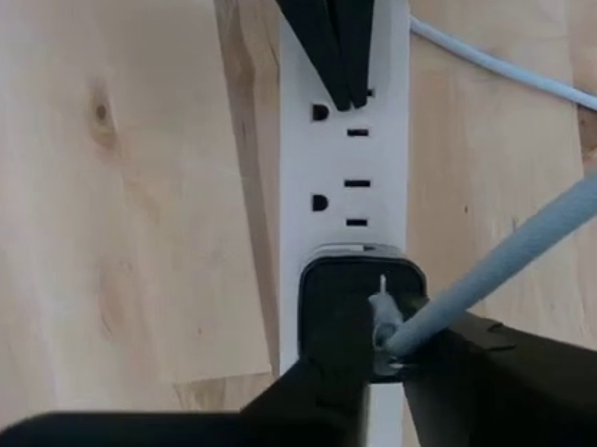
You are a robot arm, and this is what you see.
The 3D distance between the surface at (66,56) and the surface at (23,368) comes to 11.3 centimetres.
From the camera's viewpoint, the closer of the surface at (594,35) and the surface at (23,368) is the surface at (594,35).
The vector from the surface at (0,311) to the surface at (594,35) has a length of 23.2 centimetres.
